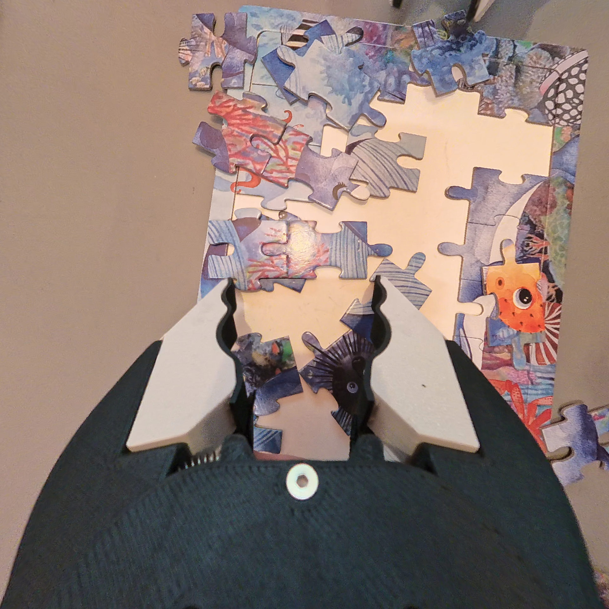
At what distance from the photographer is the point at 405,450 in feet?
0.21

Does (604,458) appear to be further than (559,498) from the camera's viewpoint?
Yes

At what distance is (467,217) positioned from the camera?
0.507 ft

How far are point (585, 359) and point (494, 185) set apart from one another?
0.12 meters

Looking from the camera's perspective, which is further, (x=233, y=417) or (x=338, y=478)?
(x=233, y=417)

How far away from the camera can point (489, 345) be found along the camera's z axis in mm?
152

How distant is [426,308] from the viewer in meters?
0.15

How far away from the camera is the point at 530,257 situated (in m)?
0.15

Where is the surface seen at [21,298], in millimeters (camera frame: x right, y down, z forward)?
(-168, -3, 152)

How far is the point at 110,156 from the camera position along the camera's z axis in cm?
15.5

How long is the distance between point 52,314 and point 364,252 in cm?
19.0

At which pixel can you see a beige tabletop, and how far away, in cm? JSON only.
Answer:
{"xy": [92, 197], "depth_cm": 15.4}

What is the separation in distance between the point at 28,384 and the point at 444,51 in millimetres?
320

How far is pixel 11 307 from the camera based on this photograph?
15.1cm

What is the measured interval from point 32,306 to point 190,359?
0.14 m

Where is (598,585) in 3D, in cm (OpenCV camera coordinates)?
(17.0, 16.3, 14.8)

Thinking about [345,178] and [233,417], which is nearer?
[233,417]

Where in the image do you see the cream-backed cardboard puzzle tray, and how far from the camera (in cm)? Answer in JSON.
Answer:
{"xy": [445, 204], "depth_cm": 15.5}

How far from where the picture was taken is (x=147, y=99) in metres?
0.16
